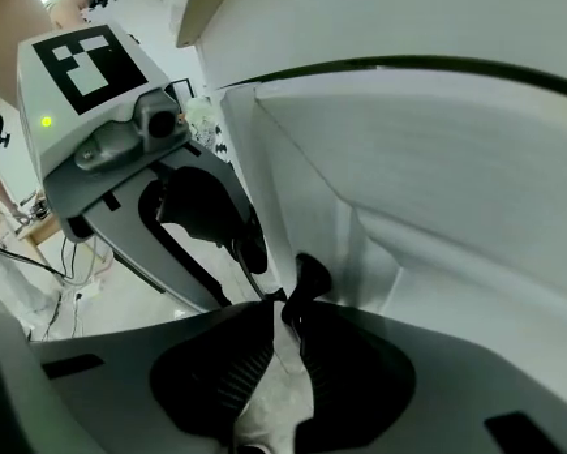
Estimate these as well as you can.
How far from the camera would you say the surface at (155, 299) is?
(a) 489mm
(b) 296mm
(c) 806mm
Answer: c
Work out how far the surface at (128, 191) is from the camera's viewpoint.
(a) 861mm
(b) 417mm
(c) 202mm
(d) 98mm
Answer: d
What's the range from the camera to the surface at (141, 268)?
(a) 43mm
(b) 91mm
Answer: b
